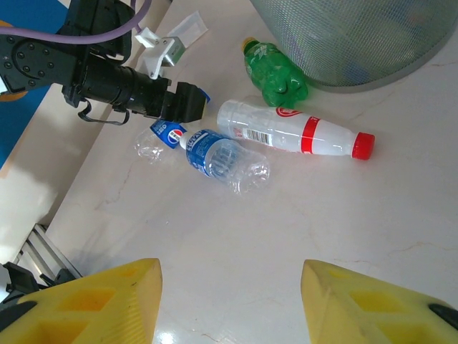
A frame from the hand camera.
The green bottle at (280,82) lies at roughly 14.9 in from the camera.
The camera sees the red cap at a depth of 12.1 in.
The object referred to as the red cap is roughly 1.1 in long.
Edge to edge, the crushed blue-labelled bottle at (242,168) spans 2.2 in.
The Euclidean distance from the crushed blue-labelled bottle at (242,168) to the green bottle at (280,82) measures 5.1 in.
